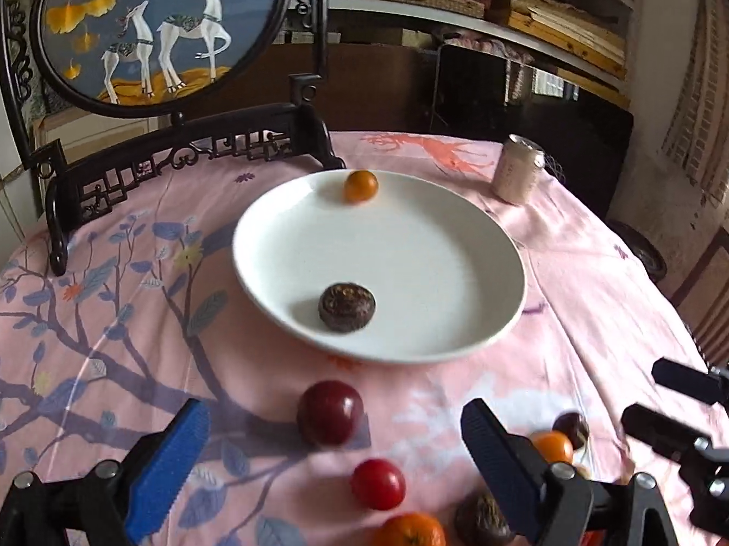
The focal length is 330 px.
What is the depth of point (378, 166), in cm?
45.7
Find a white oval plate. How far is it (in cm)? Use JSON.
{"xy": [443, 273], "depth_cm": 29.5}
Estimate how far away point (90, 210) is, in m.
0.333
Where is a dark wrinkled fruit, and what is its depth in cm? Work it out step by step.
Position in the image: (347, 305)
Opposite edges: (318, 307), (375, 307)
Size in the image = 375 − 318 = 57 px
True size ≈ 4.0 cm
Distance = focal length × true size ÷ size in the image = 330 × 4.0 ÷ 57 = 23.2 cm
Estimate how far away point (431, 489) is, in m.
0.174
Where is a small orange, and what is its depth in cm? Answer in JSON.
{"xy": [410, 543], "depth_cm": 13.1}
